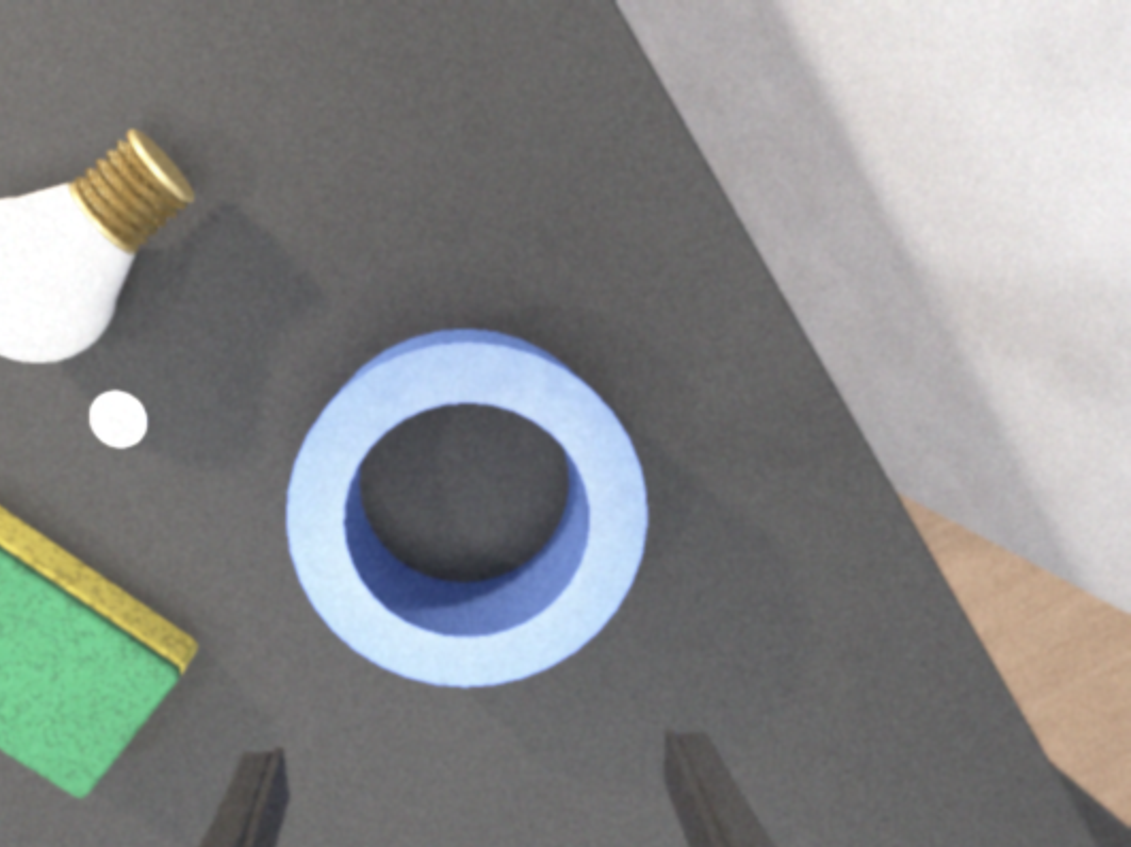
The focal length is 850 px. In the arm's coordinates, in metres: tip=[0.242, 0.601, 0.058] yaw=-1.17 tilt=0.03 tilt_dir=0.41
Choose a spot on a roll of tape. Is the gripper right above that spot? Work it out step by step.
Roll of tape: at (488, 611)
Going straight down, the gripper lands at: (462, 518)
Gap right in the picture: about 0.007 m
Gap up in the picture: about -0.025 m
Picture right, in the arm's axes = (cos(yaw), sin(yaw)) = (cos(-1.17), sin(-1.17)) = (0.390, -0.921)
Picture up, in the arm's axes = (-sin(yaw), cos(yaw)) = (0.921, 0.390)
Move = gap right * picture right + gap up * picture up = 0.007 * (0.390, -0.921) + (-0.025) * (0.921, 0.390) = (-0.020, -0.016) m
New position = tip + move = (0.242, 0.601) + (-0.020, -0.016) = (0.222, 0.585) m
Distance to move = sqrt((-0.020)^2 + (-0.016)^2) = 0.026 m
Lined up (within 0.02 m)? 0.026 >= 0.02, so no
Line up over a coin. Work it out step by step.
Coin: at (118, 418)
Going straight down, the gripper lands at: (462, 518)
Gap right in the picture: about -0.120 m
Gap up in the picture: about 0.043 m
Picture right, in the arm's axes = (cos(yaw), sin(yaw)) = (cos(-1.17), sin(-1.17)) = (0.390, -0.921)
Picture up, in the arm's axes = (-sin(yaw), cos(yaw)) = (0.921, 0.390)
Move = gap right * picture right + gap up * picture up = -0.120 * (0.390, -0.921) + 0.043 * (0.921, 0.390) = (-0.007, 0.127) m
New position = tip + move = (0.242, 0.601) + (-0.007, 0.127) = (0.235, 0.728) m
Distance to move = sqrt((-0.007)^2 + 0.127^2) = 0.127 m
Lined up to begin with (within 0.02 m)? 0.127 >= 0.02, so no
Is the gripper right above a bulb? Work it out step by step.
Bulb: at (58, 254)
Going straight down, the gripper lands at: (462, 518)
Gap right in the picture: about -0.113 m
Gap up in the picture: about 0.098 m
Picture right, in the arm's axes = (cos(yaw), sin(yaw)) = (cos(-1.17), sin(-1.17)) = (0.390, -0.921)
Picture up, in the arm's axes = (-sin(yaw), cos(yaw)) = (0.921, 0.390)
Move = gap right * picture right + gap up * picture up = -0.113 * (0.390, -0.921) + 0.098 * (0.921, 0.390) = (0.046, 0.142) m
New position = tip + move = (0.242, 0.601) + (0.046, 0.142) = (0.288, 0.743) m
Distance to move = sqrt(0.046^2 + 0.142^2) = 0.149 m
Lined up (within 0.02 m)? 0.149 >= 0.02, so no
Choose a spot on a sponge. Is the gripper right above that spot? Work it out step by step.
Sponge: at (15, 639)
Going straight down, the gripper lands at: (462, 518)
Gap right in the picture: about -0.156 m
Gap up in the picture: about -0.028 m
Picture right, in the arm's axes = (cos(yaw), sin(yaw)) = (cos(-1.17), sin(-1.17)) = (0.390, -0.921)
Picture up, in the arm's axes = (-sin(yaw), cos(yaw)) = (0.921, 0.390)
Move = gap right * picture right + gap up * picture up = -0.156 * (0.390, -0.921) + (-0.028) * (0.921, 0.390) = (-0.087, 0.133) m
New position = tip + move = (0.242, 0.601) + (-0.087, 0.133) = (0.155, 0.734) m
Distance to move = sqrt((-0.087)^2 + 0.133^2) = 0.159 m
Lined up (within 0.02 m)? 0.159 >= 0.02, so no
